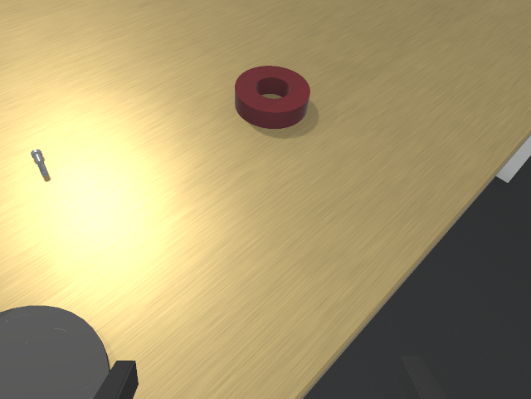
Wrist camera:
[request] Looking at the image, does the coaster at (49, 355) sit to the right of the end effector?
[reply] No.
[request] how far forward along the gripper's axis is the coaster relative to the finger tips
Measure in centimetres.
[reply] 9.0 cm from the fingertips.
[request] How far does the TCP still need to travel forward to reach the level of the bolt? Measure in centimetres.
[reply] Around 20.7 cm forward.
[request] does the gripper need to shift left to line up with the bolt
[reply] Yes.
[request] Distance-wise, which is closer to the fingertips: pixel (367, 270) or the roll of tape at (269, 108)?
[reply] closer: pixel (367, 270)
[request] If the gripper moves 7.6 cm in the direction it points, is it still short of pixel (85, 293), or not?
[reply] Yes.
